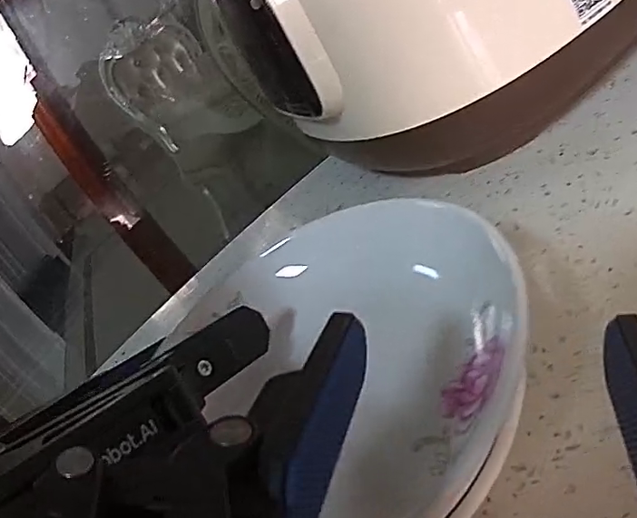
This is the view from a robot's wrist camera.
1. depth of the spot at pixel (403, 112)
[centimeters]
Estimated at 25.5 cm.
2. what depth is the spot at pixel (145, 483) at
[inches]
3.1 in, roughly.
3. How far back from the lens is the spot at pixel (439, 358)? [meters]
It's 0.199 m away.
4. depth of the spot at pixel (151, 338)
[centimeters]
Its depth is about 36.2 cm.
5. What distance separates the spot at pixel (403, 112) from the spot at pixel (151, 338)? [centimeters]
22.5 cm
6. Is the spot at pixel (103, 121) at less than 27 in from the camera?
yep
